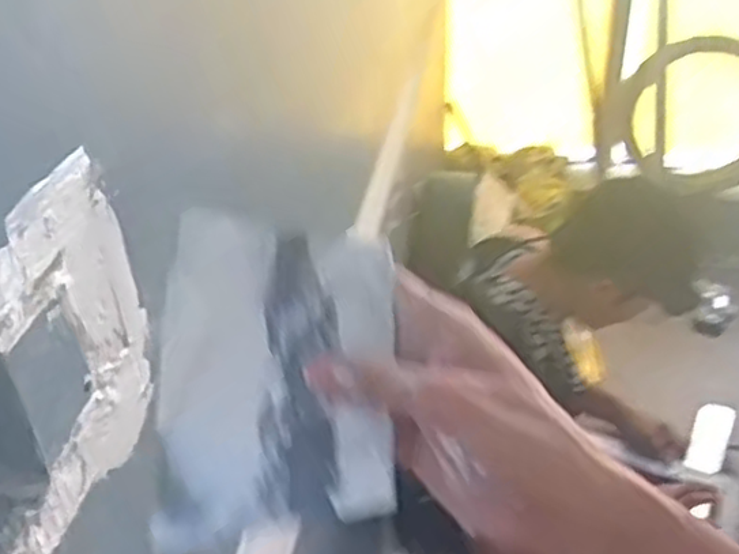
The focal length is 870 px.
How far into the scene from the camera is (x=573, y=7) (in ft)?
6.416

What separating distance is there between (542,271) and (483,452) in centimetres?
101.1

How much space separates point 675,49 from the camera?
2.018 meters

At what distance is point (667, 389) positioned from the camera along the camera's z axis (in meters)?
1.986

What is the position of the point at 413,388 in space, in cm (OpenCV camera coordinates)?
(1.8, 4.6, 36.0)

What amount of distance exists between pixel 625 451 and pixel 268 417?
1.179 meters

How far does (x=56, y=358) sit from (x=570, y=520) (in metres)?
0.255

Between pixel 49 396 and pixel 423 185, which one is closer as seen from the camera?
pixel 49 396

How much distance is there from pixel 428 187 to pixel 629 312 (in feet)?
1.710

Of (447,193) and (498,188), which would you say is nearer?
(447,193)

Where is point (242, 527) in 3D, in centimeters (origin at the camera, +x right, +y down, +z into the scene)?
(-5.4, 10.7, 37.1)

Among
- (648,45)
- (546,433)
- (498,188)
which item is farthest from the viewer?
(648,45)

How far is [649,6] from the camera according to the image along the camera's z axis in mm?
2090

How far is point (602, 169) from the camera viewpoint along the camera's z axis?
2230 mm

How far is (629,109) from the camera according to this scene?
2.091 meters

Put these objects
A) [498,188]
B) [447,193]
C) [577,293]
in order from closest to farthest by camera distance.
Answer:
[577,293] → [447,193] → [498,188]

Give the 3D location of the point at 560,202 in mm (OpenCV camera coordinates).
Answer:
(407, -160, 1860)

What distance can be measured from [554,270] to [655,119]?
947mm

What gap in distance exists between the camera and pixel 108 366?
0.496m

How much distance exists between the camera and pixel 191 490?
37.2 centimetres

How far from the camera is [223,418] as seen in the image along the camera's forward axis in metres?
0.381

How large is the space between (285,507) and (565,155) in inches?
80.16

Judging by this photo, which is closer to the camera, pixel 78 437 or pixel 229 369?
pixel 229 369
